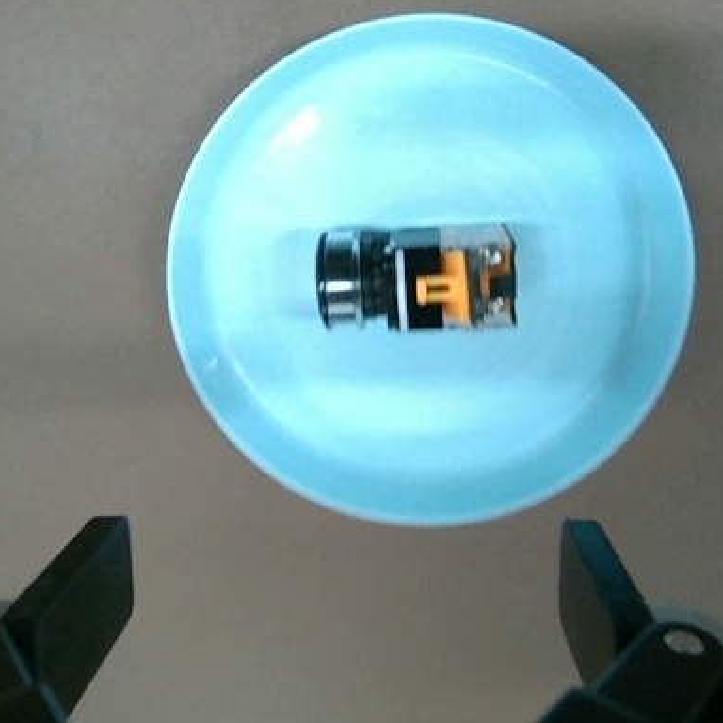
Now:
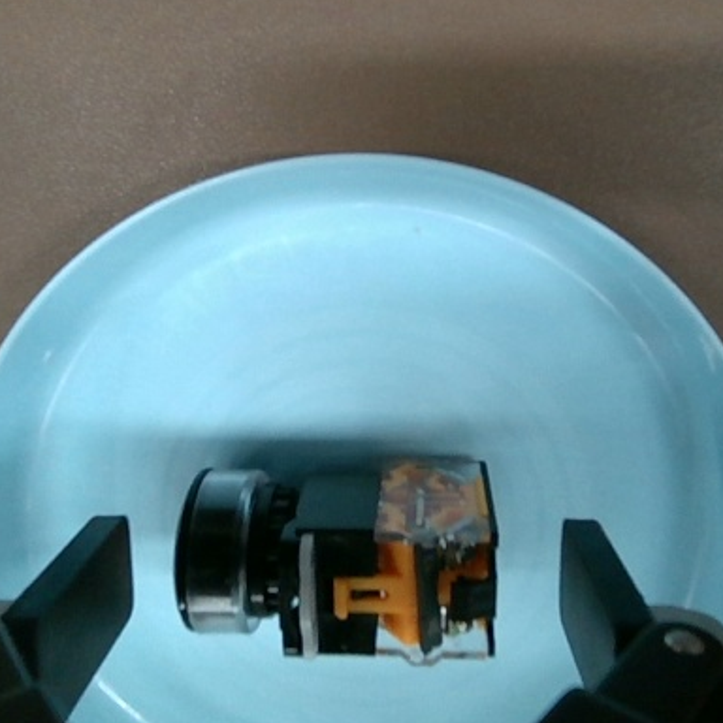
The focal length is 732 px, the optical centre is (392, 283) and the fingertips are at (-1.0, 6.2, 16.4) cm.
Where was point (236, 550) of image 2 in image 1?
[354, 271]
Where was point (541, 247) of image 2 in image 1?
[536, 76]
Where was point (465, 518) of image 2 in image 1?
[495, 240]
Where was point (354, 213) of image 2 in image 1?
[413, 60]
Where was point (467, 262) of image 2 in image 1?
[488, 90]
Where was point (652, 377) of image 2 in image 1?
[610, 160]
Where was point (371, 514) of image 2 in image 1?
[436, 239]
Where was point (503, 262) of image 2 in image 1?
[512, 89]
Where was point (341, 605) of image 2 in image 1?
[421, 295]
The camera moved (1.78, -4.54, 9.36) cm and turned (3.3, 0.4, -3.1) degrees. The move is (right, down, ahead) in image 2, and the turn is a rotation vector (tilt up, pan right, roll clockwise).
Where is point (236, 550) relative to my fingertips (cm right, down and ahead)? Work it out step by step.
Same point in image 1: (354, 271)
Lens distortion: small
With the camera's turn undone = (354, 271) rotated by (-3.3, -0.4, 3.1) degrees = (348, 311)
Shift in y = 311 − 550 = -239 px
Pixels from centre = 311 − 283 = 28 px
Depth = (focal length × move down − pixels from centre × move ahead) / shift = (732 × (-4.54) − 28 × 9.36) / (-239) = (-3323.28 − 262.08) / (-239) = -3585.36 / (-239) = 15.0 cm
Right of the camera = (x − centre x) × depth / focal length = (236 − 392) × 15.0 / 732 = -3.2 cm
Down from the camera = (y − centre y) × depth / focal length = (550 − 283) × 15.0 / 732 = 5.5 cm
From the fingertips = (right, down, depth) − fingertips = (-3.2, 5.5, 15.0) − (-1.0, 6.2, 16.4) = (-2.2, -0.7, -1.4) cm
Between the fingers? maybe
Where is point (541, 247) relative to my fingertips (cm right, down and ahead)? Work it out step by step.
Same point in image 1: (536, 76)
Lens distortion: small
With the camera's turn undone = (536, 76) rotated by (-3.3, -0.4, 3.1) degrees = (538, 129)
Shift in y = 129 − 247 = -118 px
Pixels from centre = 129 − 283 = -154 px
Depth = (focal length × move down − pixels from centre × move ahead) / shift = (732 × (-4.54) − (-154) × 9.36) / (-118) = (-3323.28 − (-1441.44)) / (-118) = -1881.84 / (-118) = 15.9 cm
Right of the camera = (x − centre x) × depth / focal length = (541 − 392) × 15.9 / 732 = 3.2 cm
Down from the camera = (y − centre y) × depth / focal length = (247 − 283) × 15.9 / 732 = -0.8 cm
From the fingertips = (right, down, depth) − fingertips = (3.2, -0.8, 15.9) − (-1.0, 6.2, 16.4) = (4.2, -7.0, -0.5) cm
Between the fingers? no
